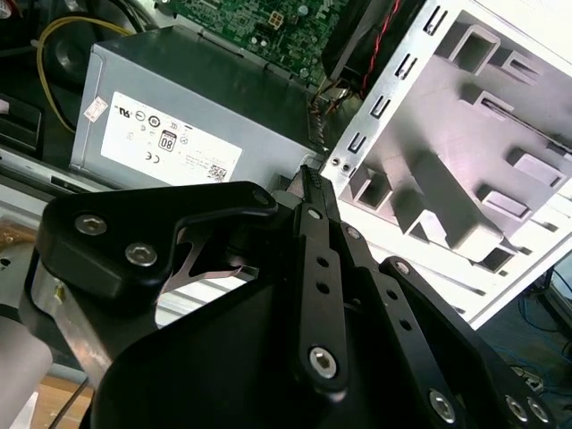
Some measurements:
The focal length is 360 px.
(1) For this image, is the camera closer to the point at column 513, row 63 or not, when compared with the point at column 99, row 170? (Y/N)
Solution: N.
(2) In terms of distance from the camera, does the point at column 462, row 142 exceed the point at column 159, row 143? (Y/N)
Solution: Y.
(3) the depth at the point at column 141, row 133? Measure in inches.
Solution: The camera is separated from the point at column 141, row 133 by 8 inches.
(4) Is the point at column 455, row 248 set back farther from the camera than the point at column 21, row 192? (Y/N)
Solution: Y.
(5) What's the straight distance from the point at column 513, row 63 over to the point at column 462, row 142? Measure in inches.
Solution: Measured point to point, the point at column 513, row 63 and the point at column 462, row 142 are 3 inches apart.
